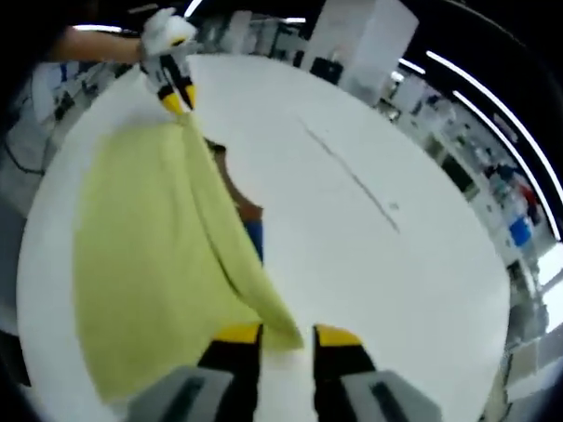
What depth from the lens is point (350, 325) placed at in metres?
0.150

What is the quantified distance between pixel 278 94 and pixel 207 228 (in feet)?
1.684

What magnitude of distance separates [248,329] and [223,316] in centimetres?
5.0

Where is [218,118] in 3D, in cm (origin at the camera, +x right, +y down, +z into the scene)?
(-12.0, -18.0, 33.3)

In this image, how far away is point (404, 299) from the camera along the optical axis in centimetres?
18.1

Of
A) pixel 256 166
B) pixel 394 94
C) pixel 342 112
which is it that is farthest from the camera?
pixel 394 94

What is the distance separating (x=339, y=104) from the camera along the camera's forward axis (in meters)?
0.633

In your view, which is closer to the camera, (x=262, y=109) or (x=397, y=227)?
(x=397, y=227)

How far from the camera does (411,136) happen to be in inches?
65.97

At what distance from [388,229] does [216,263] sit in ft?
0.754

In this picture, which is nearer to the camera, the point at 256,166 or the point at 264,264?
the point at 264,264

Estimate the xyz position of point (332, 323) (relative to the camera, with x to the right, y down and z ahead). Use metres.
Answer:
(0.046, 0.099, 0.150)

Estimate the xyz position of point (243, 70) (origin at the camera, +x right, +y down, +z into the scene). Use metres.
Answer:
(-0.174, -0.661, 0.724)

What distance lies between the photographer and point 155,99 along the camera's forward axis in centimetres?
36.5

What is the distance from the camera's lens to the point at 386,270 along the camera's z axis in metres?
0.203

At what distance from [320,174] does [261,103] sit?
0.278 metres

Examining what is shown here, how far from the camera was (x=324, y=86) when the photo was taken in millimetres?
822

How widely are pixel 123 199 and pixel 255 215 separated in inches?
6.30

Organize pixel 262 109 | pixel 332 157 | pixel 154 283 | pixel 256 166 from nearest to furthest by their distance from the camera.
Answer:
pixel 154 283
pixel 256 166
pixel 332 157
pixel 262 109

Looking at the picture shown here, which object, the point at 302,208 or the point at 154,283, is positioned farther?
the point at 302,208

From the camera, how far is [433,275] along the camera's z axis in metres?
0.217

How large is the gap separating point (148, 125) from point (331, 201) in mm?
350

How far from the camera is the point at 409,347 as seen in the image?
0.464ft
